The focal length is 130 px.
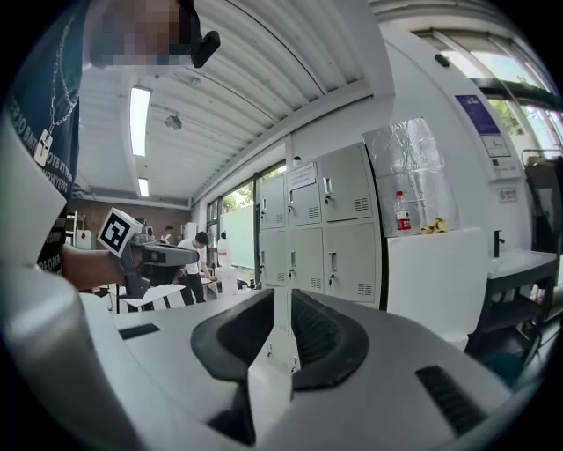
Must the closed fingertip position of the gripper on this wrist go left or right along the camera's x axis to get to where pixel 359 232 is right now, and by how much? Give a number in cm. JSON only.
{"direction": "right", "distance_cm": 41.2}

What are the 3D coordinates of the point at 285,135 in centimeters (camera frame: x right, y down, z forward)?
(3.5, -126.0, 167.3)

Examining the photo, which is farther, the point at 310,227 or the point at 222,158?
the point at 222,158

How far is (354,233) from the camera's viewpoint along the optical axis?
2.168ft

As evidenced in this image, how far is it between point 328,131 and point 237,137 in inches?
57.90

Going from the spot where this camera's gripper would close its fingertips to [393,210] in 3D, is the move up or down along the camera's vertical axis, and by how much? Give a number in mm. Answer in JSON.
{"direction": "up", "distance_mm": 130}

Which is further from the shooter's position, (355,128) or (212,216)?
(212,216)

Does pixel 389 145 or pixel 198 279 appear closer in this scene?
pixel 389 145

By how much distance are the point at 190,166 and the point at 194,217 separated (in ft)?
7.384

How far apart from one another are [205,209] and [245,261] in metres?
2.696

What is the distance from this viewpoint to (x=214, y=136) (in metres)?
1.799

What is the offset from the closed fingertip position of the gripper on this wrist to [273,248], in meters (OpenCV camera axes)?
(-0.071, 0.141, 0.927)

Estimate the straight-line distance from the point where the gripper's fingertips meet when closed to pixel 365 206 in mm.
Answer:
705

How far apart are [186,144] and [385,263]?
3011 mm

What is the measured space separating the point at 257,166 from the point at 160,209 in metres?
4.165

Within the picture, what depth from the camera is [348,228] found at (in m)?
0.686

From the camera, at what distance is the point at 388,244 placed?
20.71 inches

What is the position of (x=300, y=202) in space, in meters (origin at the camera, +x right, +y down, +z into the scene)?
(0.122, -0.155, 0.915)

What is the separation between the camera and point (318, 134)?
1.361 m

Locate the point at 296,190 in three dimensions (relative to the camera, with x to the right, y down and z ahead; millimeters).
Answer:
(101, -243, 941)

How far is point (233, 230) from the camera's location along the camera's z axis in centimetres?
304.0

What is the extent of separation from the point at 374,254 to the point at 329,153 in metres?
0.659

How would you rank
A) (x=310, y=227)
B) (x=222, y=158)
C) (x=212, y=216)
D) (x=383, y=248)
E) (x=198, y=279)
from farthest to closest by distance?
1. (x=212, y=216)
2. (x=222, y=158)
3. (x=198, y=279)
4. (x=310, y=227)
5. (x=383, y=248)

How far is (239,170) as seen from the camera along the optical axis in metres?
2.426

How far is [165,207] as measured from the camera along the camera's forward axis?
3812 millimetres

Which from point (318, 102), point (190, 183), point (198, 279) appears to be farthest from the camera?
point (190, 183)

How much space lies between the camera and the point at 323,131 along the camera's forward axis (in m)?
1.319
